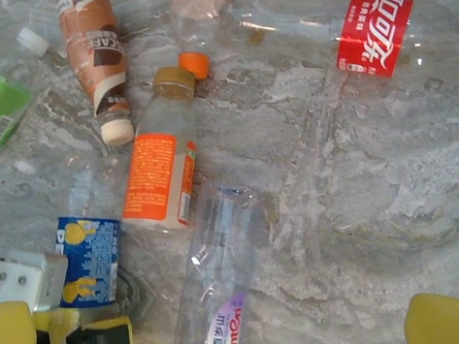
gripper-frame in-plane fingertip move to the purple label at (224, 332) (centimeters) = 0.6 right and 16.1 down
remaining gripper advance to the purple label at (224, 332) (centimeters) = 13.9
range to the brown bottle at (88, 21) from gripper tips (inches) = 14.5
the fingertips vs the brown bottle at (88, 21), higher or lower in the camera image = lower
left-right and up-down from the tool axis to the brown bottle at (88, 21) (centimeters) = 12.9 left and 4.8 up
